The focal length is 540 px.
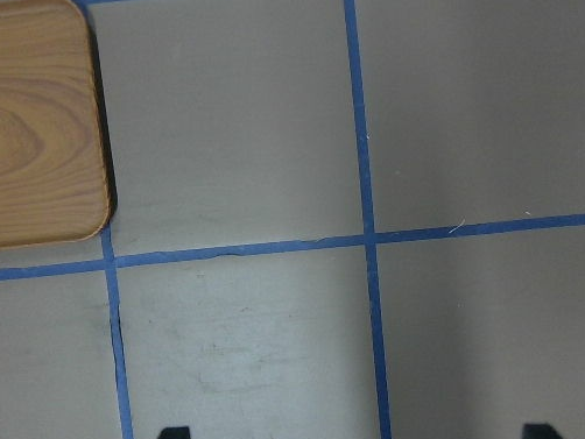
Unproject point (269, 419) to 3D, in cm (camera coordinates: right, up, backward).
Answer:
(-2.1, -18.8, -49.8)

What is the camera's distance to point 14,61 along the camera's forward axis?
50.3 cm

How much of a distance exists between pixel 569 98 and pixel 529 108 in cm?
3.7

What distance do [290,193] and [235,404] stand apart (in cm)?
20.3

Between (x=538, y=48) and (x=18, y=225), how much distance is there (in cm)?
50.0

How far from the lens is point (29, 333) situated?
1.669 ft

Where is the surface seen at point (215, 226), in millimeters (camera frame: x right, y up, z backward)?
(-71, -7, -499)

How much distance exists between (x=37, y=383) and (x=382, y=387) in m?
0.323

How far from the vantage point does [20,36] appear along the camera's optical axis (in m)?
0.502

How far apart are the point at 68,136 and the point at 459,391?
42.9cm

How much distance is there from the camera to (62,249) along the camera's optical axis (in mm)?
506

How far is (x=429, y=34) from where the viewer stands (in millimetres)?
486

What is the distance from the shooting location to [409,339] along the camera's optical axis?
0.491 m

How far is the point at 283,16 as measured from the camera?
493 millimetres

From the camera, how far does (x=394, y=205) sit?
1.607 feet

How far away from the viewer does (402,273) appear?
490 millimetres

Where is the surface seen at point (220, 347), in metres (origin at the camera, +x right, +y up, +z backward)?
(-0.067, -0.119, -0.500)

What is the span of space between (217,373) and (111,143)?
233 millimetres
